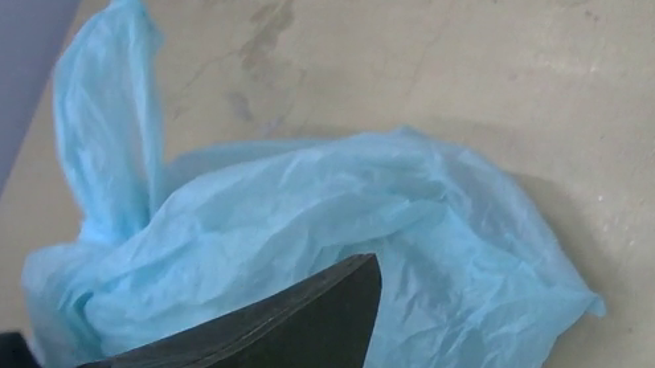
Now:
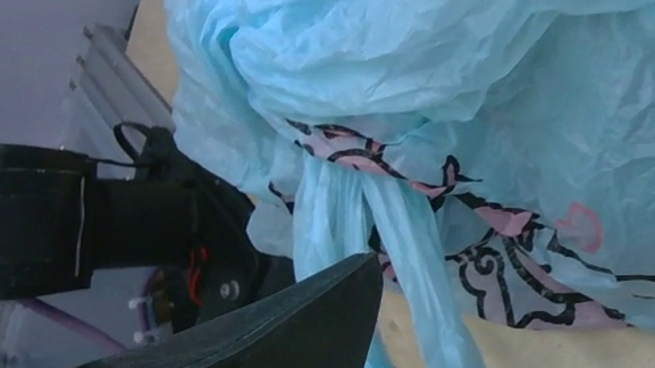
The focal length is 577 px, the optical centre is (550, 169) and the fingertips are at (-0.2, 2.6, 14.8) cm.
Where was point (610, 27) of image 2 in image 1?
[383, 245]
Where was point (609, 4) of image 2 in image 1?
[376, 232]
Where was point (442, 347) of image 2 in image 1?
out of view
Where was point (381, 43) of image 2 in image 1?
[211, 289]
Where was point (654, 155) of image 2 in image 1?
[424, 329]
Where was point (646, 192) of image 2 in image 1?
[424, 357]
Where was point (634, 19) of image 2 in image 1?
[398, 237]
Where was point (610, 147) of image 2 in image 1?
[394, 330]
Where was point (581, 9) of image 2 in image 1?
[357, 239]
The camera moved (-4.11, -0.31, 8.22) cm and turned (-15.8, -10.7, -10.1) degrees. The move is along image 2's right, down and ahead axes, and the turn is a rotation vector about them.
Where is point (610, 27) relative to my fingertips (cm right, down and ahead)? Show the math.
Same point in image 1: (383, 245)
Lens distortion: small
With the camera's turn undone = (383, 245) rotated by (15.8, 10.7, 10.1) degrees = (498, 65)
Shift in x = 498 - 610 = -112 px
Pixels from centre = 498 - 550 = -52 px
Depth = (focal length · move right - pixels from centre · move ahead) / shift = (577 · (-4.11) - (-52) · 8.22) / (-112) = (-2371.47 - (-427.44)) / (-112) = -1944.03 / (-112) = 17.4 cm
Right of the camera = (x - centre x) · depth / focal length = (610 - 550) · 17.4 / 577 = 1.8 cm
Down from the camera = (y - centre y) · depth / focal length = (27 - 169) · 17.4 / 577 = -4.3 cm
Offset = (right, down, depth) - fingertips = (1.8, -4.3, 17.4) - (-0.2, 2.6, 14.8) = (2.0, -6.9, 2.6) cm
Between the fingers? no
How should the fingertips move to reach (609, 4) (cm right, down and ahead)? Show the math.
Same point in image 1: (376, 232)
Lens distortion: small
With the camera's turn undone = (376, 232) rotated by (15.8, 10.7, 10.1) degrees = (493, 51)
Shift in x = 493 - 609 = -116 px
Pixels from centre = 493 - 550 = -57 px
Depth = (focal length · move right - pixels from centre · move ahead) / shift = (577 · (-4.11) - (-57) · 8.22) / (-116) = (-2371.47 - (-468.54)) / (-116) = -1902.93 / (-116) = 16.4 cm
Right of the camera = (x - centre x) · depth / focal length = (609 - 550) · 16.4 / 577 = 1.7 cm
Down from the camera = (y - centre y) · depth / focal length = (4 - 169) · 16.4 / 577 = -4.7 cm
Offset = (right, down, depth) - fingertips = (1.7, -4.7, 16.4) - (-0.2, 2.6, 14.8) = (1.9, -7.3, 1.6) cm
Between the fingers? no
